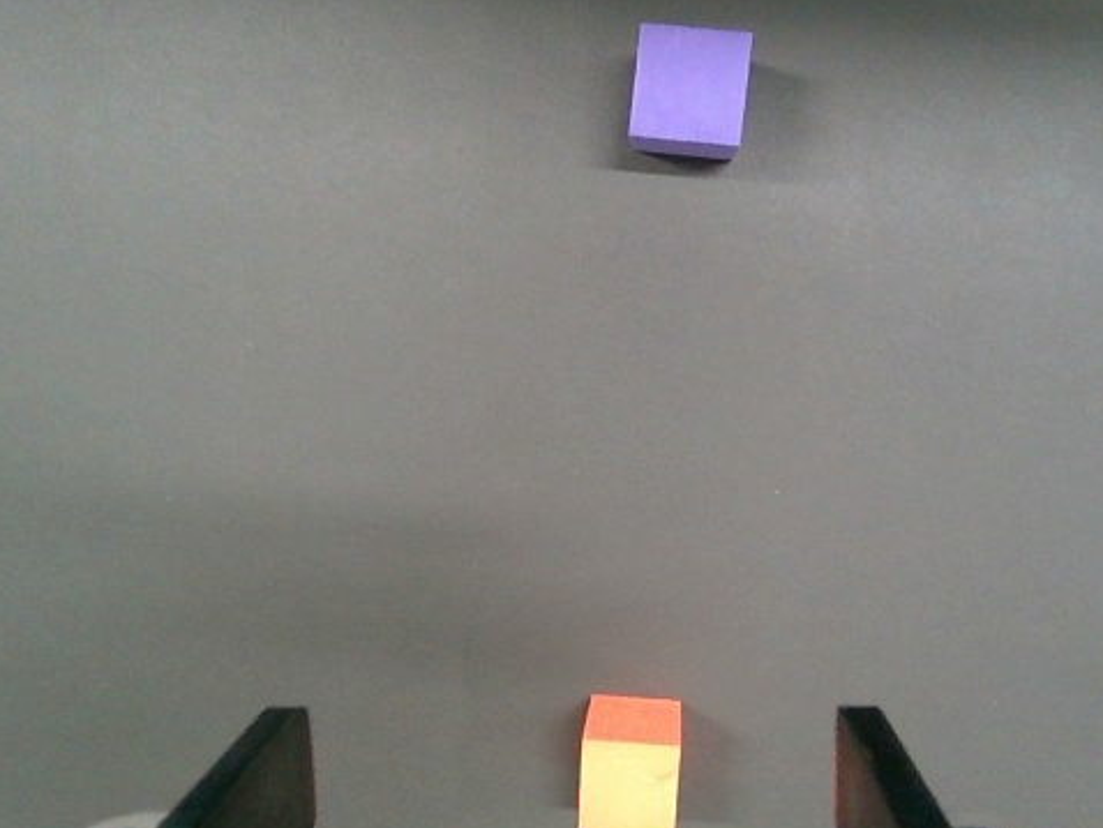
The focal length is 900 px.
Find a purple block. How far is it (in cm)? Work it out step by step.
Pixel: (688, 102)
Edge pixels: (684, 156), (697, 28)
Span in pixels = sqrt((697 - 684)^2 + (156 - 28)^2) = 129 px
Real span: about 6.7 cm
Depth = focal length * real span / span in pixels = 900 * 6.7 / 129 = 46.7 cm
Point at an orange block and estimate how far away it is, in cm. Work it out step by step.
Pixel: (633, 732)
Edge pixels: (583, 763), (677, 770)
Span in pixels = sqrt((677 - 583)^2 + (770 - 763)^2) = 94 px
Real span: about 5.7 cm
Depth = focal length * real span / span in pixels = 900 * 5.7 / 94 = 54.6 cm
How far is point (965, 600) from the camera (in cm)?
57.3
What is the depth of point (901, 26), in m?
0.524
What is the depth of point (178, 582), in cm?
60.8
